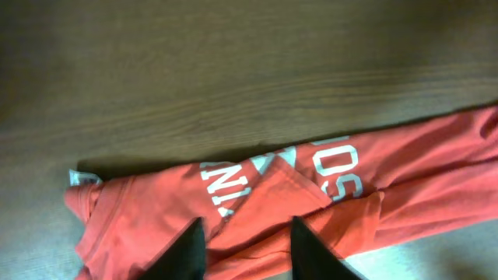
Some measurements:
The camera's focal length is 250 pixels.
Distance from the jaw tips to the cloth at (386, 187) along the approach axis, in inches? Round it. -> 7
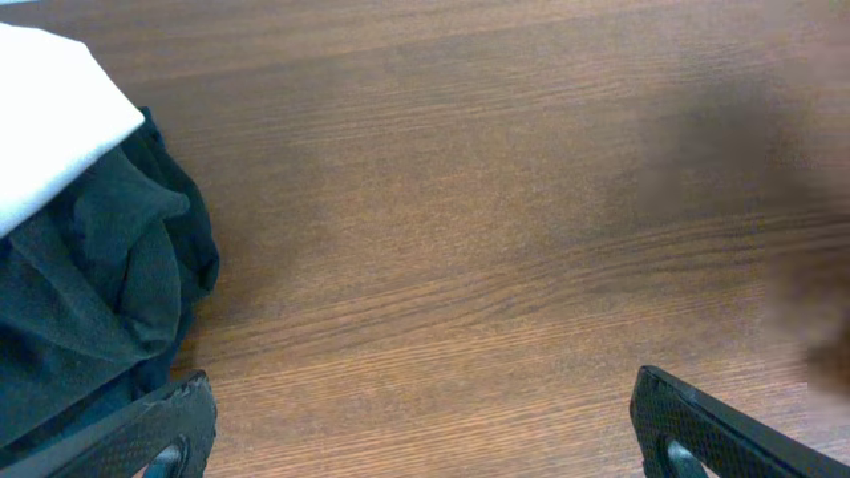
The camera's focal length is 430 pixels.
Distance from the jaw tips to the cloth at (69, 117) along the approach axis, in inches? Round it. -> 5
